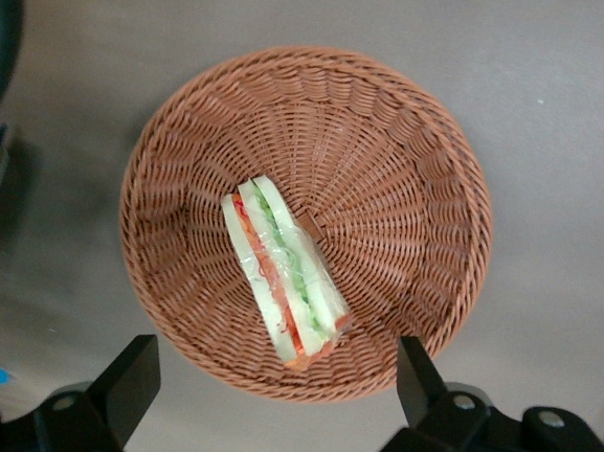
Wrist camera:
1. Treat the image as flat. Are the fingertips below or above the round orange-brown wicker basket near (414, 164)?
below
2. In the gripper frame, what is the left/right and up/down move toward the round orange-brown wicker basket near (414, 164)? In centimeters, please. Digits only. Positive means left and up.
[-9.9, 6.1]
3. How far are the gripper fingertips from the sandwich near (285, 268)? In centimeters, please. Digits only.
12.5
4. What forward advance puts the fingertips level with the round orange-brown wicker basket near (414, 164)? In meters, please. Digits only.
0.189
